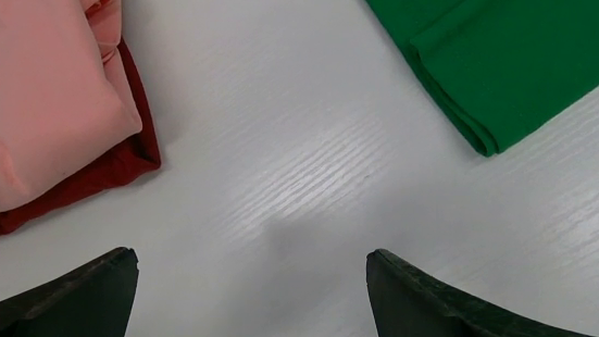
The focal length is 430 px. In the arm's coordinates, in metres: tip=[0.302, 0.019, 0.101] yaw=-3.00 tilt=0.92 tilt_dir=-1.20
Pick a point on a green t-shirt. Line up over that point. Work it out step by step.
Green t-shirt: at (499, 25)
Spot straight below the gripper: (300, 239)
Error right in the picture ≈ 0.099 m
Error up in the picture ≈ 0.105 m
Picture right, in the arm's axes = (cos(yaw), sin(yaw)) = (cos(-3.00), sin(-3.00)) = (-0.990, -0.141)
Picture up, in the arm's axes = (-sin(yaw), cos(yaw)) = (0.141, -0.990)
Move = error right × picture right + error up × picture up = 0.099 × (-0.990, -0.141) + 0.105 × (0.141, -0.990) = (-0.083, -0.118) m
Goal = tip + move = (0.302, 0.019) + (-0.083, -0.118) = (0.219, -0.099) m
Distance to move = √((-0.083)² + (-0.118)²) = 0.144 m
Lined up already (within 0.02 m)? 0.144 ≥ 0.02, so no
